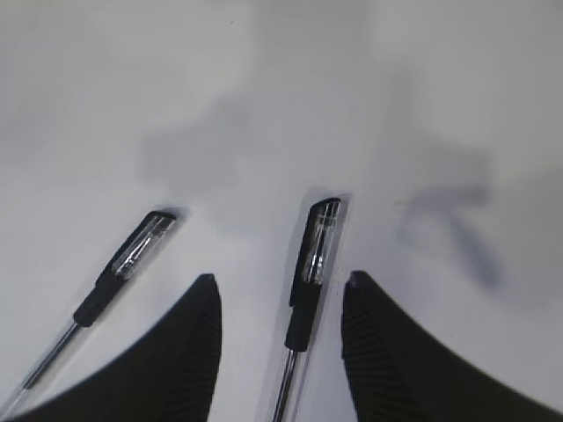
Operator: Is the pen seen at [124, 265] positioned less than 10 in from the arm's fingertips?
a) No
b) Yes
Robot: b
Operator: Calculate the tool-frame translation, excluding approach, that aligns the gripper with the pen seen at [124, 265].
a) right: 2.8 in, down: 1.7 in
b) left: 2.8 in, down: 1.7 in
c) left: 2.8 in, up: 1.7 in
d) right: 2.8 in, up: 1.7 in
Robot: b
